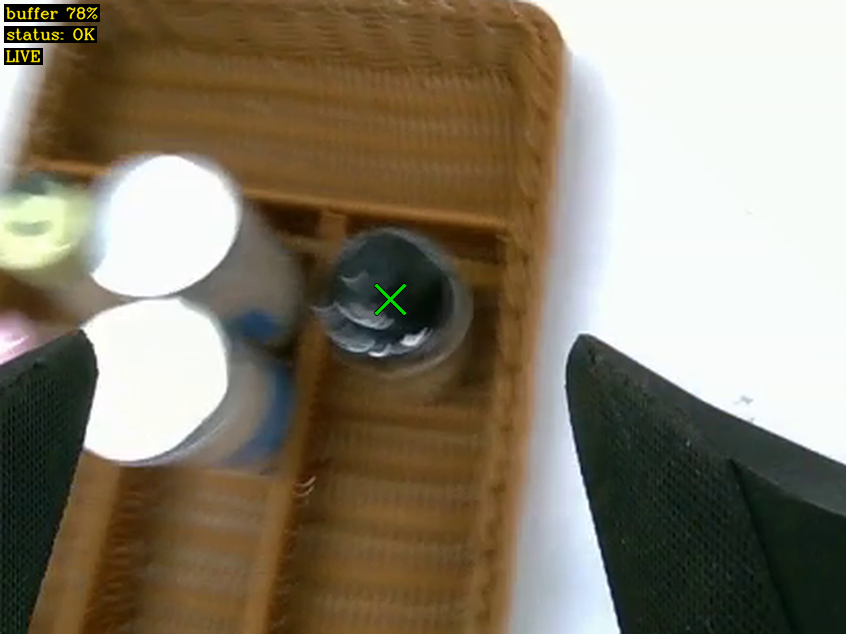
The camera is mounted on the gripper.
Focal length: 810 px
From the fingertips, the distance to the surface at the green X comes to 17 cm.
